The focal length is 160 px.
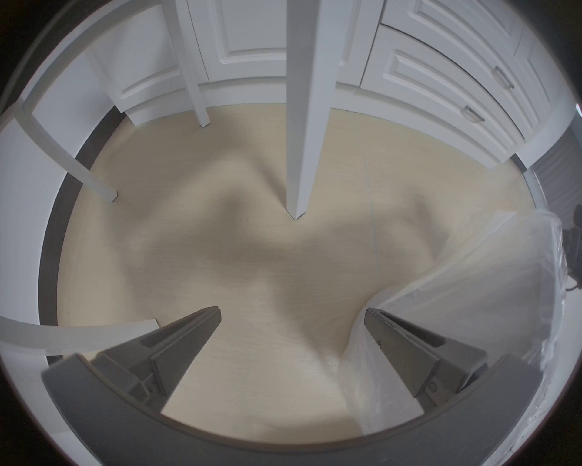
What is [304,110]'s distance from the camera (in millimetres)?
91

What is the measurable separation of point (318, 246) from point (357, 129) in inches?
13.62

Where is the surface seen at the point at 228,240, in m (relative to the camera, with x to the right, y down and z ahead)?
(-0.105, 0.011, 0.255)

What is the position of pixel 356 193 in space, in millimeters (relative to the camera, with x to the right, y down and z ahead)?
(131, -80, 293)

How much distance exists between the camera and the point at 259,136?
33.5 cm

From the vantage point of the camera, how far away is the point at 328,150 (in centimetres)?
32.6

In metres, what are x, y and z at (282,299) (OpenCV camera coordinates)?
(-0.011, 0.100, 0.230)

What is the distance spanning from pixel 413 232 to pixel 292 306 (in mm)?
277

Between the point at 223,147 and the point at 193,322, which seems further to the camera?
the point at 223,147

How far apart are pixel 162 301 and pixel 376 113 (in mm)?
705

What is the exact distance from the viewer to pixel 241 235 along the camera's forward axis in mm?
259

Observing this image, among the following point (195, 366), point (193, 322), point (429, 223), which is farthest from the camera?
point (429, 223)

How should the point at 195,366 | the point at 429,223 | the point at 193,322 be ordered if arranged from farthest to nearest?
the point at 429,223, the point at 195,366, the point at 193,322

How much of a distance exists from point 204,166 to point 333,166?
0.281m

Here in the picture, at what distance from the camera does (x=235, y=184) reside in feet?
0.950

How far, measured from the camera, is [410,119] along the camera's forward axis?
0.351 metres

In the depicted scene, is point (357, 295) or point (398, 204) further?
point (398, 204)

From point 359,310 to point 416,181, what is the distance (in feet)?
1.083

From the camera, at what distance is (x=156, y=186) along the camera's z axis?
0.948 feet

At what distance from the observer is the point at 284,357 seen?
0.202 m

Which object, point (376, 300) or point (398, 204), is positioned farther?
point (398, 204)

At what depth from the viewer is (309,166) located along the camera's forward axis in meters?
0.150

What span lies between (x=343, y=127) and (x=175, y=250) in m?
0.481
